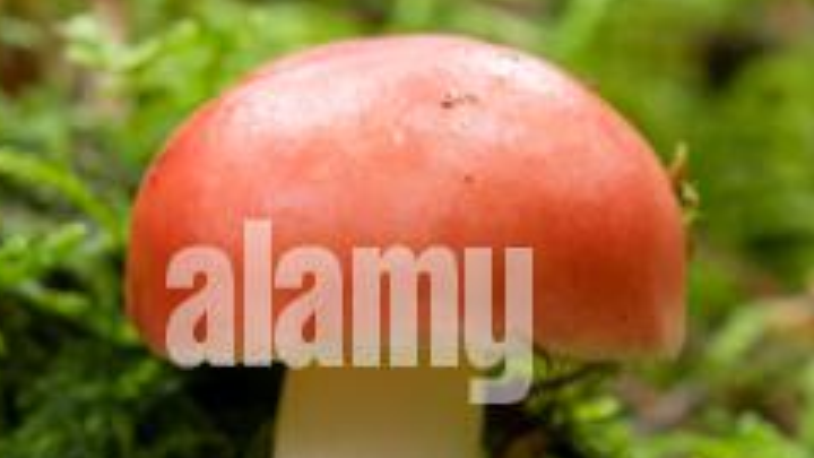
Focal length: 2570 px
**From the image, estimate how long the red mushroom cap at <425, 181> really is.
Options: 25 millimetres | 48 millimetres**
48 millimetres

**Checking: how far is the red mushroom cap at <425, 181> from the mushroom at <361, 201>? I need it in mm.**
6 millimetres

